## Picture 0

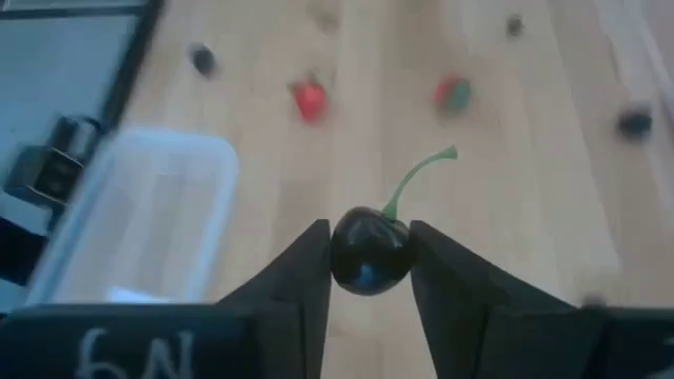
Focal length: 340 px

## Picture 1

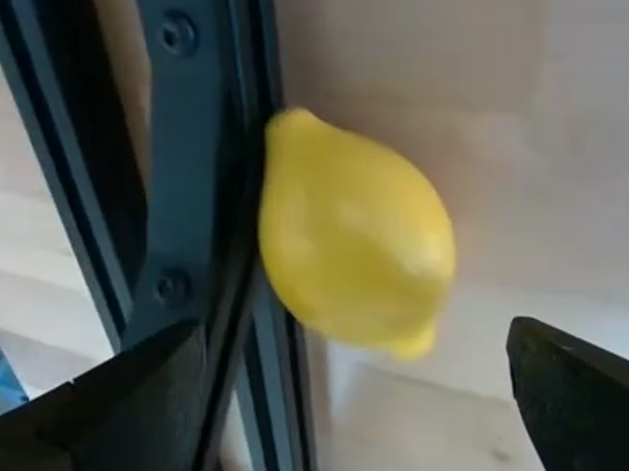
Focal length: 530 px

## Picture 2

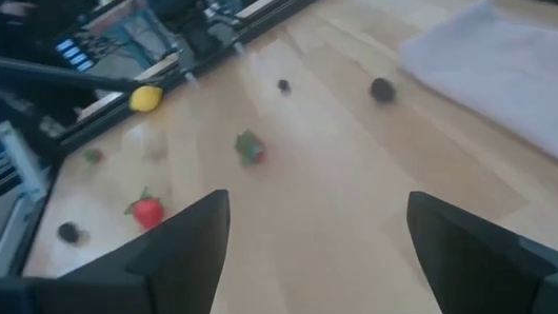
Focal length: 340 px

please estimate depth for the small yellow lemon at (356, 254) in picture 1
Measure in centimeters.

10.5

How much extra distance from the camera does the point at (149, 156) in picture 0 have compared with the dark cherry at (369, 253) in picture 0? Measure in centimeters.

25.7

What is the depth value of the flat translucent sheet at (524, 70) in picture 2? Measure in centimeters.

30.1

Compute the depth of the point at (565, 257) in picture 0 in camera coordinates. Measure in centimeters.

27.9

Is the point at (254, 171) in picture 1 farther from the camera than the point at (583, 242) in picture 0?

no

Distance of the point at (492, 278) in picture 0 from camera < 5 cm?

no

